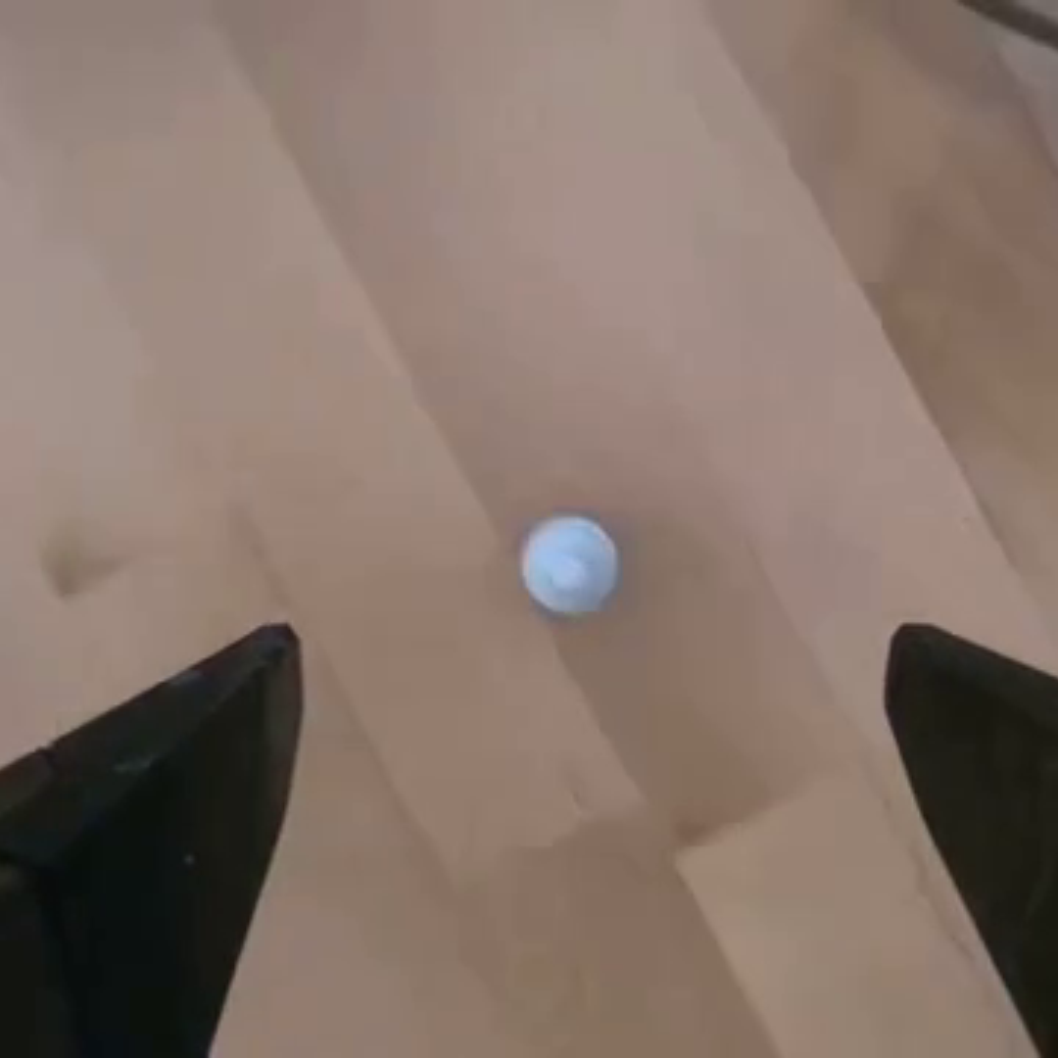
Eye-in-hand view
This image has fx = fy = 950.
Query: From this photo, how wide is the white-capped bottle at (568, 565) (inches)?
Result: 0.7in.
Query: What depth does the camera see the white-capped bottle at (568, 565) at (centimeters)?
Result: 17.6cm.
